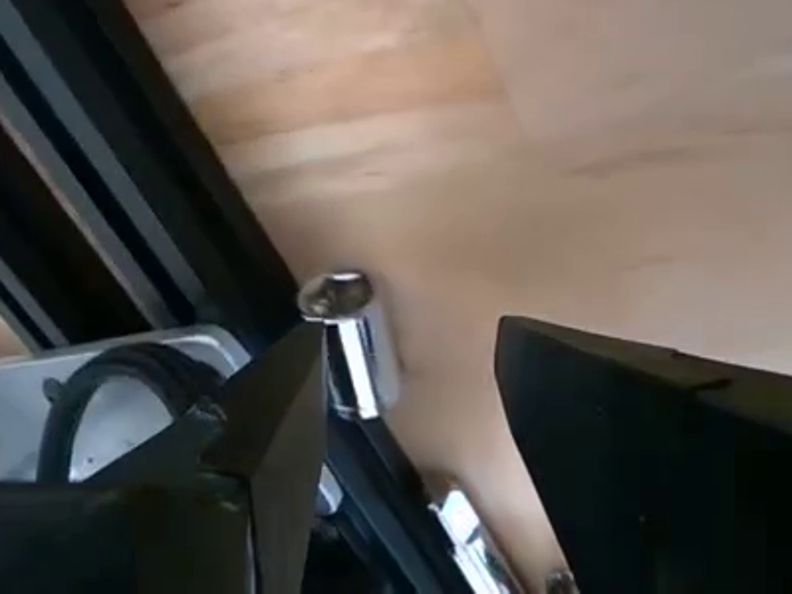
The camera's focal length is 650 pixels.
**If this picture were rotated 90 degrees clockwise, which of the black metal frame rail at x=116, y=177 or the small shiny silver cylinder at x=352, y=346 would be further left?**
The small shiny silver cylinder

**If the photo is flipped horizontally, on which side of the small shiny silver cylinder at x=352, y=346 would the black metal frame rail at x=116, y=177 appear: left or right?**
Right

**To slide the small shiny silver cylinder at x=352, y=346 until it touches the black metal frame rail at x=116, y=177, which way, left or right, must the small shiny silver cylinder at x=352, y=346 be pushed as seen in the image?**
Left

